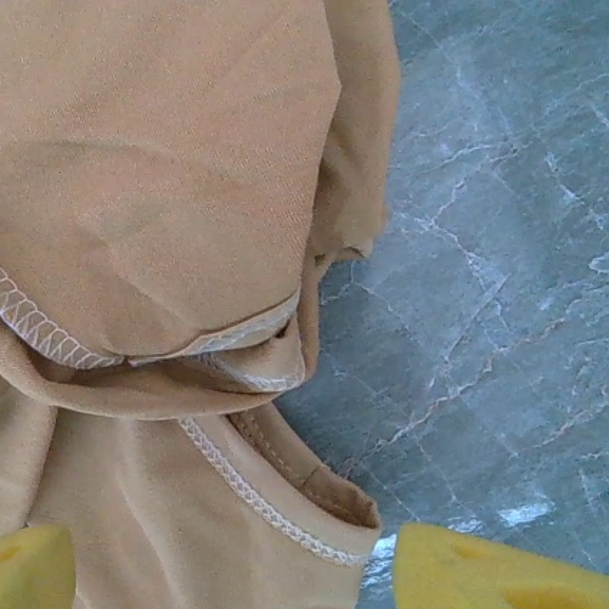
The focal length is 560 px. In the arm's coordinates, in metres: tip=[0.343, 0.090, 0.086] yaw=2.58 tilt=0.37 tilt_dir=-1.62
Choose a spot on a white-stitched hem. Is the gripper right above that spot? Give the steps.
White-stitched hem: at (198, 436)
Spot straight below the gripper: (276, 433)
Offset right in the image ≈ -0.019 m
Offset up in the image ≈ 0.001 m
Image right, in the arm's axes = (cos(yaw), sin(yaw)) = (cos(2.58), sin(2.58)) = (-0.846, 0.533)
Image up, in the arm's axes = (-sin(yaw), cos(yaw)) = (-0.533, -0.846)
Move = offset right · image right + offset up · image up = -0.019 · (-0.846, 0.533) + 0.001 · (-0.533, -0.846) = (0.016, -0.011) m
Goal = tip + move = (0.343, 0.090) + (0.016, -0.011) = (0.359, 0.079) m
Distance to move = √(0.016² + (-0.011)²) = 0.019 m
Lined up (within 0.02 m)? 0.019 < 0.02, so yes
